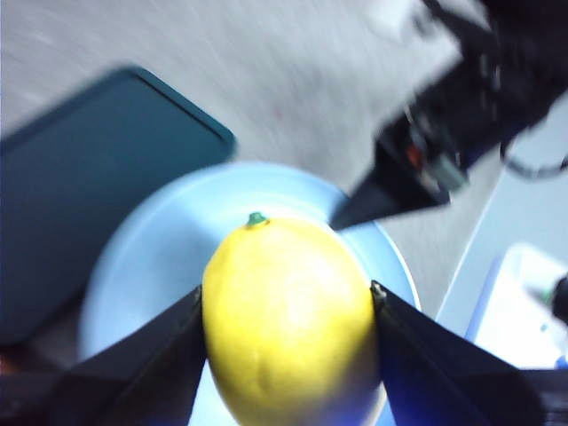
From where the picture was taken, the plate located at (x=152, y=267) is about 26.3 centimetres away.
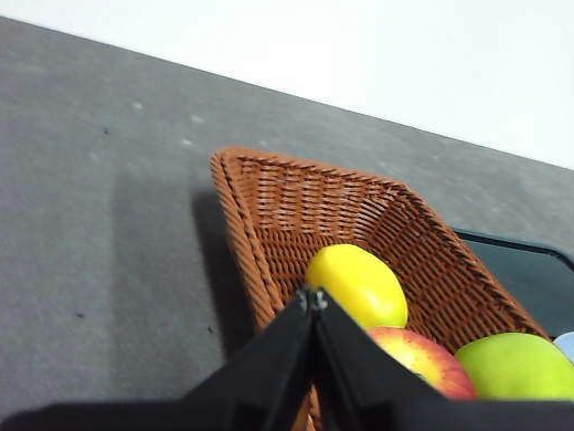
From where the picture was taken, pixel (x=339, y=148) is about 66.9 centimetres away.
